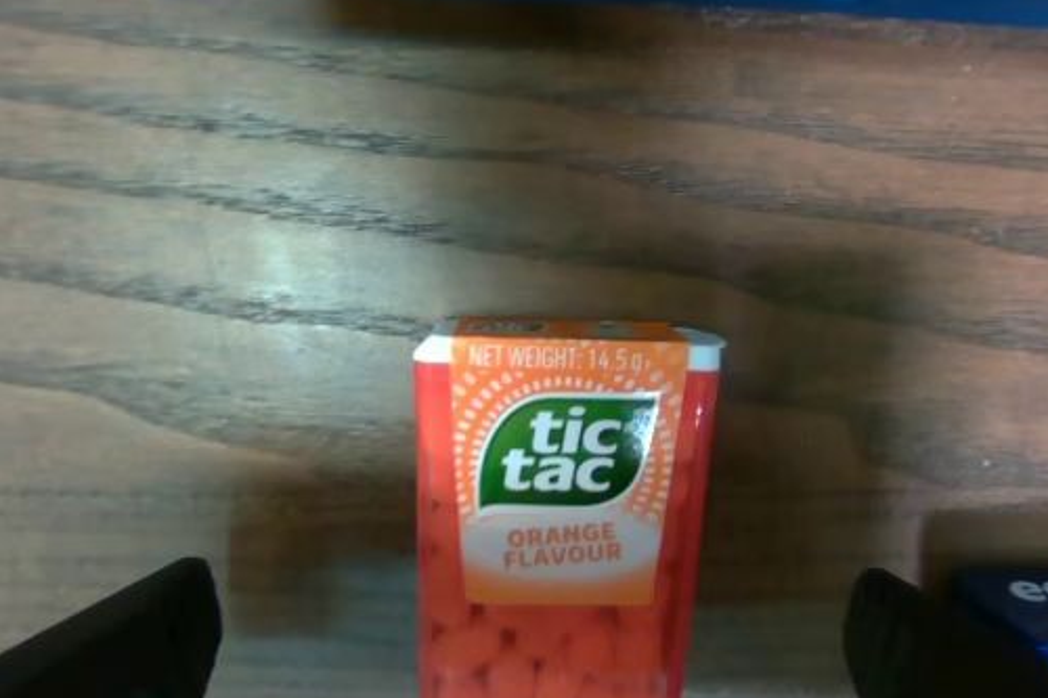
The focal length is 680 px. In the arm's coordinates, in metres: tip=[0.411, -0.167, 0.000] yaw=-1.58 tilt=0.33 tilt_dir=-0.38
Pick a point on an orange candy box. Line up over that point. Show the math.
Orange candy box: at (566, 502)
Going straight down, the gripper lands at: (519, 609)
Error right in the picture ~ 0.005 m
Error up in the picture ~ 0.019 m
Picture right, in the arm's axes = (cos(yaw), sin(yaw)) = (cos(-1.58), sin(-1.58)) = (-0.009, -1.000)
Picture up, in the arm's axes = (-sin(yaw), cos(yaw)) = (1.000, -0.009)
Move = error right * picture right + error up * picture up = 0.005 * (-0.009, -1.000) + 0.019 * (1.000, -0.009) = (0.019, -0.005) m
New position = tip + move = (0.411, -0.167) + (0.019, -0.005) = (0.430, -0.172) m
Length of the move = sqrt(0.019**2 + (-0.005)**2) = 0.01965 m
Already lined up (within 0.02 m)? 0.01965 < 0.02, so yes
